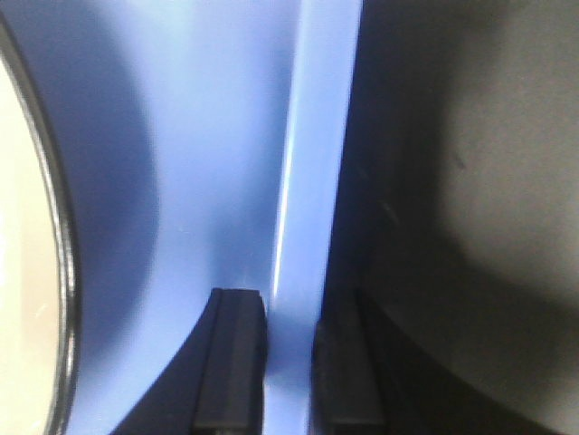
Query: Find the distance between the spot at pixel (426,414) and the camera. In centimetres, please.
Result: 6.5
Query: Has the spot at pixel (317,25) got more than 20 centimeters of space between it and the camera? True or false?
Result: False
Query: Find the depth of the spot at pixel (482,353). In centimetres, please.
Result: 11.9
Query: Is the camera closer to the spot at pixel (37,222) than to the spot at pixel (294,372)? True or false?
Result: False
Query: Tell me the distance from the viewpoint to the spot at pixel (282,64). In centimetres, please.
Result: 11.8
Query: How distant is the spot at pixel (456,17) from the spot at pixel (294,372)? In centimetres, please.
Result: 9.1
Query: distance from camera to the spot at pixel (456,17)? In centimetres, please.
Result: 10.8
